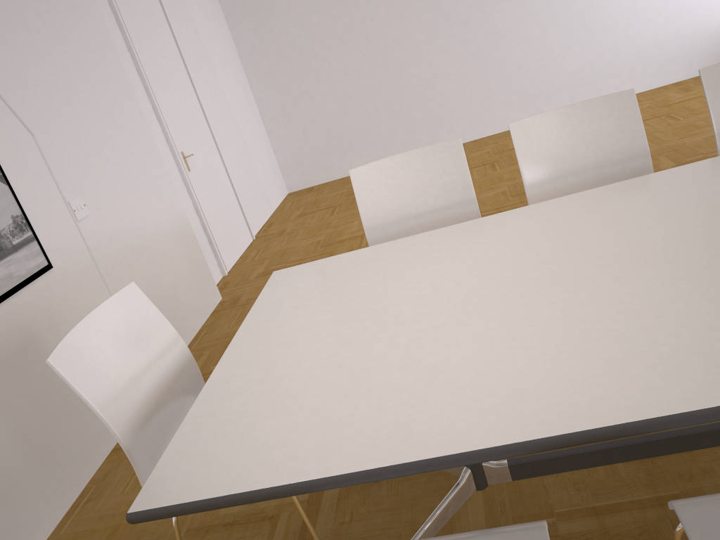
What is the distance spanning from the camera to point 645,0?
6.12 m

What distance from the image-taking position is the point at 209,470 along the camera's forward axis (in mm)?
1250

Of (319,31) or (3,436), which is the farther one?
(319,31)

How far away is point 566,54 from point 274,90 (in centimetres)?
309

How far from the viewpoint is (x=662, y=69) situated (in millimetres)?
6334

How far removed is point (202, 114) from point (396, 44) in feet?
7.65

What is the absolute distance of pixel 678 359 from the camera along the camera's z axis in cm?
112

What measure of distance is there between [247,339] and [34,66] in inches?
86.0

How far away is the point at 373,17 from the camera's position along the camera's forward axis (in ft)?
21.2

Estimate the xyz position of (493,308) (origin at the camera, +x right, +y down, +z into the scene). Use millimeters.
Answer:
(325, 125, 1512)

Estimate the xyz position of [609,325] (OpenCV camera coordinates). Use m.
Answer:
(0.52, 0.14, 1.29)

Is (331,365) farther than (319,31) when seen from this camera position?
No

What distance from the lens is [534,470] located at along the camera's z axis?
1777mm

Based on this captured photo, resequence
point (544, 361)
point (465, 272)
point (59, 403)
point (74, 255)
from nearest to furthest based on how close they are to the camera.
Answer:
point (544, 361)
point (465, 272)
point (59, 403)
point (74, 255)

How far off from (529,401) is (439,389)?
0.20m

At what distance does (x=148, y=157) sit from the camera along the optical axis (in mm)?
3980

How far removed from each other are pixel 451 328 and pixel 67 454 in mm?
2007

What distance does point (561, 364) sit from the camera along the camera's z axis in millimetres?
1213

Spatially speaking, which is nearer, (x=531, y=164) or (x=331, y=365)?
(x=331, y=365)

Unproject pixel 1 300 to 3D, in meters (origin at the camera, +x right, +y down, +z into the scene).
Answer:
(-1.45, 0.18, 2.52)

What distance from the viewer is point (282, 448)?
124cm

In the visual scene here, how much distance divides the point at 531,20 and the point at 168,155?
3.93 m

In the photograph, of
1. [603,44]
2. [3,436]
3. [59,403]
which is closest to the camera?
[3,436]
